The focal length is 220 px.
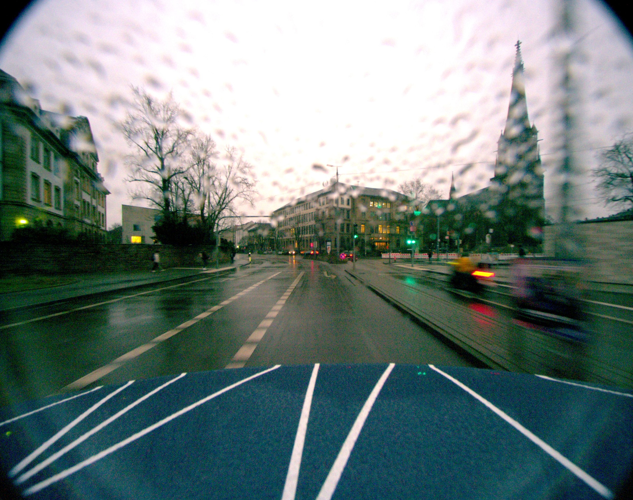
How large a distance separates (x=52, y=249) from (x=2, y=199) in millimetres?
13688

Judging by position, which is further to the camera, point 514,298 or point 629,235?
point 629,235

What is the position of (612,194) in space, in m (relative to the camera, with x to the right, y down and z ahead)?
(44.90, -8.75, 33.81)

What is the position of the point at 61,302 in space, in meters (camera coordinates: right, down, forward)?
(-9.15, 1.77, 7.93)

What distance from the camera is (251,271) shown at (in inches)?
768

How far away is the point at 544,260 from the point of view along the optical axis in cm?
1155

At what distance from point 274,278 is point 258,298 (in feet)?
18.9

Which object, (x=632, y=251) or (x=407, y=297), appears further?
(x=632, y=251)

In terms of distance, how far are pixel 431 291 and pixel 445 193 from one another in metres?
56.0

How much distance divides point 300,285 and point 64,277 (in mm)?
16004

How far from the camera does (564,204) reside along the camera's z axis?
236 centimetres

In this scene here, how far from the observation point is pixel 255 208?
2815 centimetres

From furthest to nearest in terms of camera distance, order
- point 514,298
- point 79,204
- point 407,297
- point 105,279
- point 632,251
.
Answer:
point 79,204 → point 105,279 → point 632,251 → point 407,297 → point 514,298

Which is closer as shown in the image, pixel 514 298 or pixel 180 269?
pixel 514 298

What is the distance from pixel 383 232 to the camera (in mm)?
76044

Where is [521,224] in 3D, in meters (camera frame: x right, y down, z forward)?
(64.93, -8.75, 70.95)

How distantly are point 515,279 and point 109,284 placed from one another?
16.2 meters

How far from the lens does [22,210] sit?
21622 mm

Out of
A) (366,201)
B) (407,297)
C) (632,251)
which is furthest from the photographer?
(366,201)

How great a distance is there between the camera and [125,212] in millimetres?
65271

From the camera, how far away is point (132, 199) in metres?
26.4

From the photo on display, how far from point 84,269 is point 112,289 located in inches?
391

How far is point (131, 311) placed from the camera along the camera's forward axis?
684cm
